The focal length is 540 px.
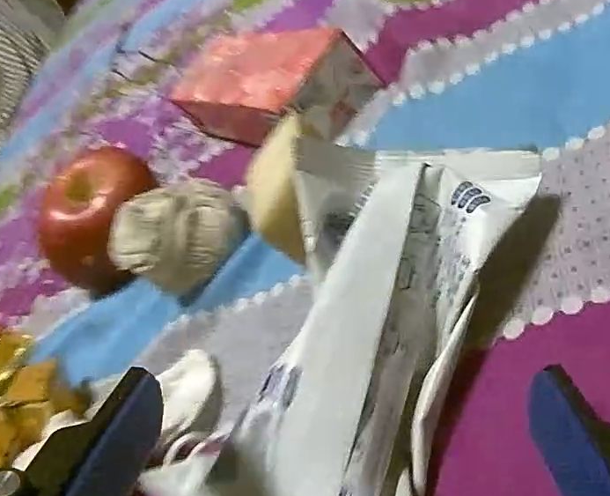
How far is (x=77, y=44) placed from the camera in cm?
75.4

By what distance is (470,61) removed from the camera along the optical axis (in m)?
0.216

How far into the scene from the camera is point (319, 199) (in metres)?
0.155

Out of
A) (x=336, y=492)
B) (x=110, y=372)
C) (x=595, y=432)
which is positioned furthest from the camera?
(x=110, y=372)

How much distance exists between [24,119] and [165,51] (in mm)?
380

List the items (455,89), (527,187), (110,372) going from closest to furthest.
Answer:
(527,187)
(455,89)
(110,372)

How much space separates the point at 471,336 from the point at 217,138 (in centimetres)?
20.7

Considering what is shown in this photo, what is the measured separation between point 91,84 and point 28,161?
0.369ft

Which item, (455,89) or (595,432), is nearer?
(595,432)

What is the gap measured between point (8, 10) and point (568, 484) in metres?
2.201

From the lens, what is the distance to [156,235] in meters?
0.204

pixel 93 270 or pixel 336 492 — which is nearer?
pixel 336 492

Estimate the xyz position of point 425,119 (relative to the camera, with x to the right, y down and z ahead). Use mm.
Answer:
(48, -52, 212)

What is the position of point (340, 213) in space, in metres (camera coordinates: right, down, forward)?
(0.010, -0.010, 0.156)

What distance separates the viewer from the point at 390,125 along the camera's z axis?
223 mm

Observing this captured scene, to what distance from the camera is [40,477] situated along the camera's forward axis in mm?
74

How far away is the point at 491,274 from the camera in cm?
15.7

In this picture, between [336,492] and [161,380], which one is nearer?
[336,492]

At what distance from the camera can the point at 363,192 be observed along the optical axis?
159 mm

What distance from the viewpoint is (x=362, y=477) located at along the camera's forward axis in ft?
0.390

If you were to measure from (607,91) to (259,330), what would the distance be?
0.156 metres

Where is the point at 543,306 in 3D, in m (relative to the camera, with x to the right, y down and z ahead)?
(0.066, 0.017, 0.141)

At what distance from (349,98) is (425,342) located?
0.438 ft
